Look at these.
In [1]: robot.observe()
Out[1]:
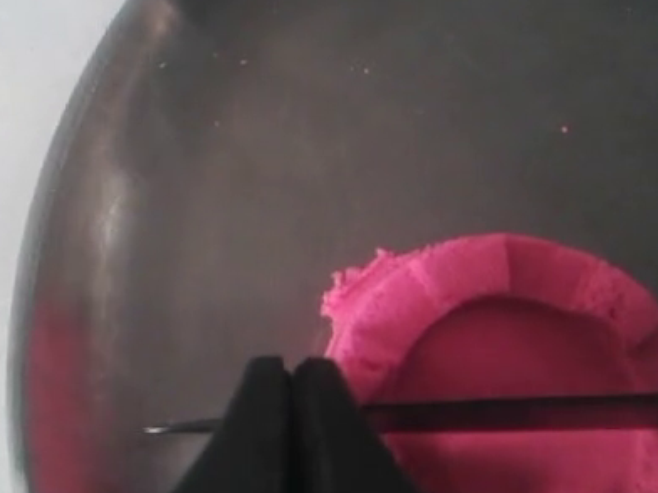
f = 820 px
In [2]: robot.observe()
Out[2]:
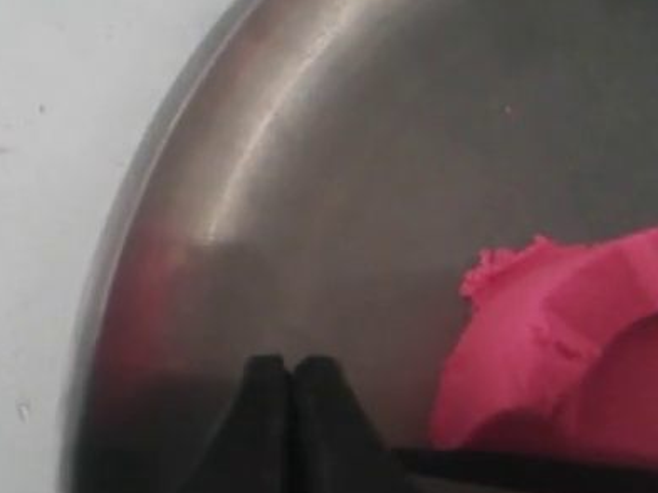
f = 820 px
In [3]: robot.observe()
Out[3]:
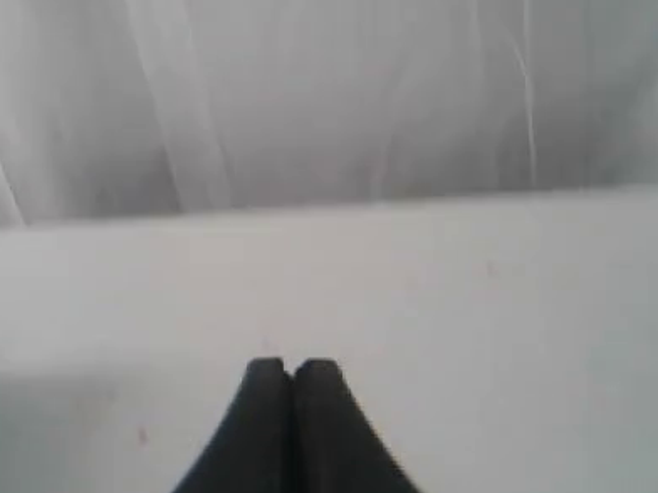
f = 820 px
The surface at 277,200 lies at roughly 90.9 cm from the camera.
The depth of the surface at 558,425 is 48.7 cm.
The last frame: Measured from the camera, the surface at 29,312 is 68.2 cm away.
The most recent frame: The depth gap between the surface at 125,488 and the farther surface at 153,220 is 36.2 cm.
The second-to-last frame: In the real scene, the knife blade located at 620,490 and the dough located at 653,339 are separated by 2.2 cm, point to point.
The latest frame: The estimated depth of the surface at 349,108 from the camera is 85.0 cm.
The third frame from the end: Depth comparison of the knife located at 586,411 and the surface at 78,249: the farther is the surface at 78,249.
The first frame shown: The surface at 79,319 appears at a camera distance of 15.4 cm.
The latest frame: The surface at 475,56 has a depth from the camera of 81.7 cm.
